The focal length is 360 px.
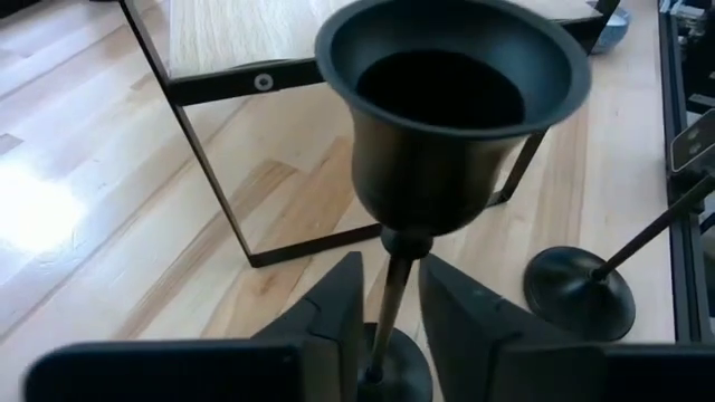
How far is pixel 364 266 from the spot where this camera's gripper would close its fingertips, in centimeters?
13.9

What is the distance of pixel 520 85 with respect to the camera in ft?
0.22

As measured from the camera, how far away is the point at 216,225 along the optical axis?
0.866 feet

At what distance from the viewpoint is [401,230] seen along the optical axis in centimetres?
7.5

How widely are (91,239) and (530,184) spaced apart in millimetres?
334

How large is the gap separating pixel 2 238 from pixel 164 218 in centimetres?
11.0

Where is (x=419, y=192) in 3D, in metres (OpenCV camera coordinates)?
(0.010, -0.002, 0.063)

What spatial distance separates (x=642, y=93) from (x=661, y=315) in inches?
9.80

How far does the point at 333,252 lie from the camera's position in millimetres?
252

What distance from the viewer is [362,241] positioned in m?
0.26

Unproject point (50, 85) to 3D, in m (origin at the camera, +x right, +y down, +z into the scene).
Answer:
(-0.307, -0.118, 0.354)

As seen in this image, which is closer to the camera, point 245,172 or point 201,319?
point 201,319

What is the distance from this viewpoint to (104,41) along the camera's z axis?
0.40 meters

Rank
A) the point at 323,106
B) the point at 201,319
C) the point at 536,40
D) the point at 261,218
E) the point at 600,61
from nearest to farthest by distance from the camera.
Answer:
the point at 536,40 < the point at 201,319 < the point at 261,218 < the point at 323,106 < the point at 600,61

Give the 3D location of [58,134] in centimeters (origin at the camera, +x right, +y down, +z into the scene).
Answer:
(-26.6, -6.1, 31.5)

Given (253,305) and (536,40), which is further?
(253,305)

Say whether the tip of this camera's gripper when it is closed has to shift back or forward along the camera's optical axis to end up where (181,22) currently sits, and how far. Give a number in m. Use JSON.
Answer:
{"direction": "forward", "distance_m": 0.041}

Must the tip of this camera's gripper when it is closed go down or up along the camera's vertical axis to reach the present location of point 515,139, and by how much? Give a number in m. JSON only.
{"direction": "up", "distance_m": 0.029}

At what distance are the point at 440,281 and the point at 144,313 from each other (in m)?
0.21

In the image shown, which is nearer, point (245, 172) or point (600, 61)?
point (245, 172)

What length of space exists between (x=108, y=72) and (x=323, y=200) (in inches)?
11.11

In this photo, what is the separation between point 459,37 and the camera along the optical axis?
0.07 meters

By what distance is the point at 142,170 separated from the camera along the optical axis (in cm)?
29.3

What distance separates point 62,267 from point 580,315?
1.109 ft

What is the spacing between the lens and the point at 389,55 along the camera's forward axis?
7.2cm

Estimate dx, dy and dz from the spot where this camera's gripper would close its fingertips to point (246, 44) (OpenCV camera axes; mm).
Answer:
(-55, -82, 32)

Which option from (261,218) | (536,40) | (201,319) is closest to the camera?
(536,40)
